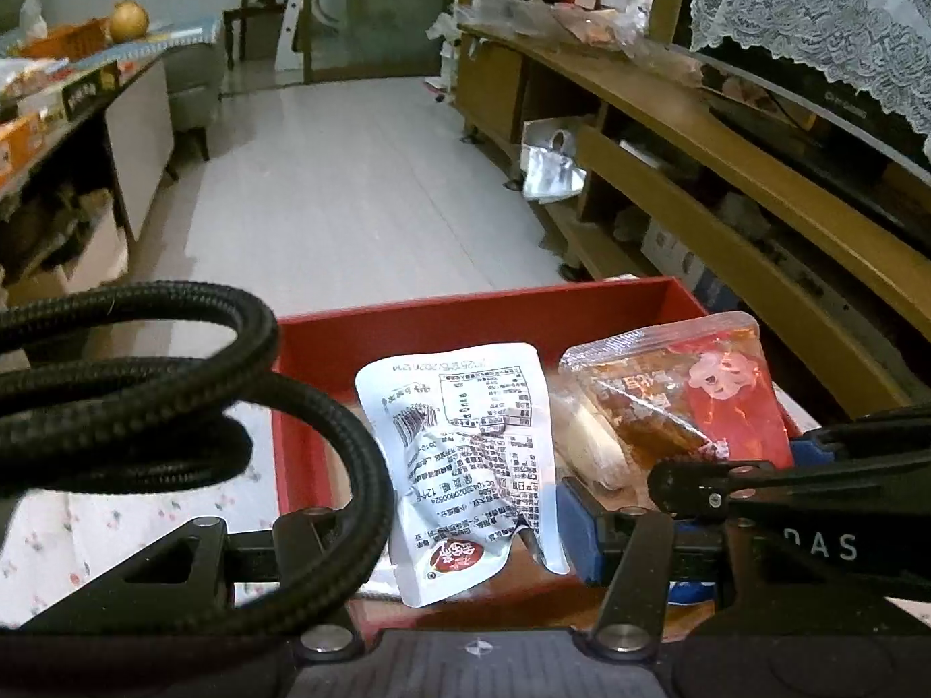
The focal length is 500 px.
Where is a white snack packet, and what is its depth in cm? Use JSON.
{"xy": [458, 422], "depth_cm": 15.5}
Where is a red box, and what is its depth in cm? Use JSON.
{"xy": [323, 349], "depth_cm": 29.3}
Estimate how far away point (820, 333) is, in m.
0.41
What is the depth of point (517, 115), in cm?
108.7
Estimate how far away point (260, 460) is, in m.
0.28
